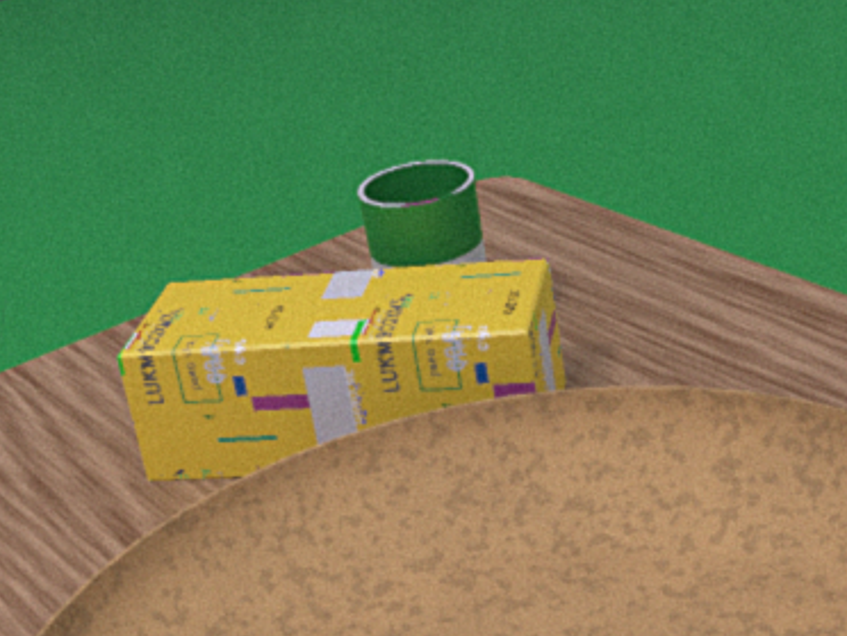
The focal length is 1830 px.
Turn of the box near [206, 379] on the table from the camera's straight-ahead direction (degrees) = 75
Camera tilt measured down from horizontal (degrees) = 25
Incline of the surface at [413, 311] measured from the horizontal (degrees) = 0
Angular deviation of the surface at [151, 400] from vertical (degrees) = 0
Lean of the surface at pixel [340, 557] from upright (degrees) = 62
